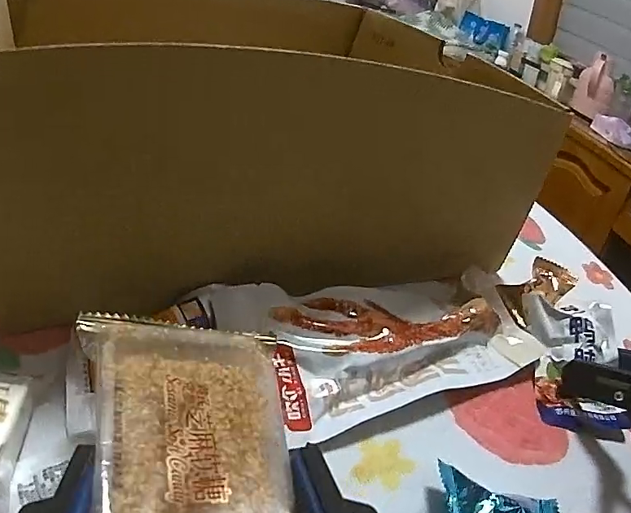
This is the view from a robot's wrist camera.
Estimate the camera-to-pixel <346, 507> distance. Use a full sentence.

The camera sees pixel <346, 507> at a depth of 3.4 inches.

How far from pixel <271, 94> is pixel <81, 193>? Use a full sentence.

Measured in 3D, the distance from pixel <81, 193> to pixel <271, 94> is 3.0 inches.

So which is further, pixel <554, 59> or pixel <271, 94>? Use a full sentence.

Of pixel <554, 59> and pixel <271, 94>, the camera is farther from pixel <554, 59>.

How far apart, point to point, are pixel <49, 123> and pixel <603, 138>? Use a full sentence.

As the crow flies, pixel <49, 123> to pixel <603, 138> is 59.8 inches.

